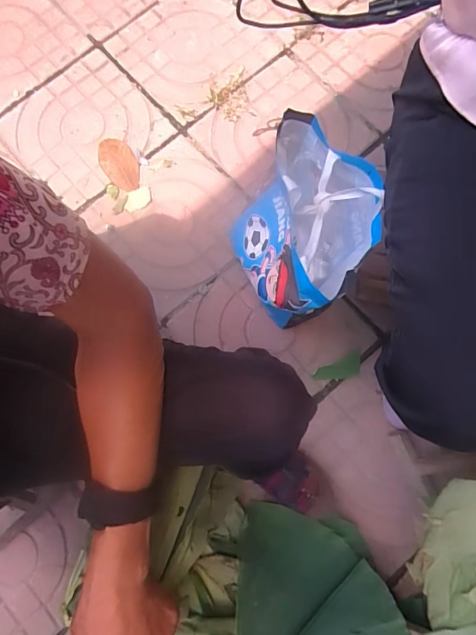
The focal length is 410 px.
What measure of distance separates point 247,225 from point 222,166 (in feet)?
0.68

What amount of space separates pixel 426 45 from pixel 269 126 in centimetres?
46.4

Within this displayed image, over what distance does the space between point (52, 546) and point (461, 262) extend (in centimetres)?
78.8

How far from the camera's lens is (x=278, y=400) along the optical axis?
0.35m

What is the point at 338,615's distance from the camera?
649 millimetres

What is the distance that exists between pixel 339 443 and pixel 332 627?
0.911ft

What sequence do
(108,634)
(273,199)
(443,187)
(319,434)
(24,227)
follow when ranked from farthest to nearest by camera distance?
(319,434)
(273,199)
(443,187)
(108,634)
(24,227)

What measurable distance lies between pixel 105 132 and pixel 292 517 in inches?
33.17

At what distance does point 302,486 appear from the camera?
0.70m

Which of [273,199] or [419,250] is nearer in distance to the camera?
[419,250]

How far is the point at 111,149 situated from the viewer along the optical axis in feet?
2.83

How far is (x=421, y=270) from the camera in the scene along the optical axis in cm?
44.2

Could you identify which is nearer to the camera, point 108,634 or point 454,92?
point 108,634

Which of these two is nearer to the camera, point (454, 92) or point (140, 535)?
point (140, 535)

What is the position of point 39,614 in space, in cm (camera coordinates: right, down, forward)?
(-33.6, 50.3, 70.2)

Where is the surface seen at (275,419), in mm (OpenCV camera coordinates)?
(32, 86, 348)

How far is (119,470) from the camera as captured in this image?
1.025 feet

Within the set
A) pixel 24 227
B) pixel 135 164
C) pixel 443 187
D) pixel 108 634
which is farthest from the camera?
pixel 135 164

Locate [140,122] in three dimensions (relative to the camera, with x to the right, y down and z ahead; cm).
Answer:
(-20.9, -41.9, 89.1)

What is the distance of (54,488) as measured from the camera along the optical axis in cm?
73.9

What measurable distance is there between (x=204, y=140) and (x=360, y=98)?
1.158 feet

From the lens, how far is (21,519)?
722mm

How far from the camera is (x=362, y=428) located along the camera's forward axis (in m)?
0.77
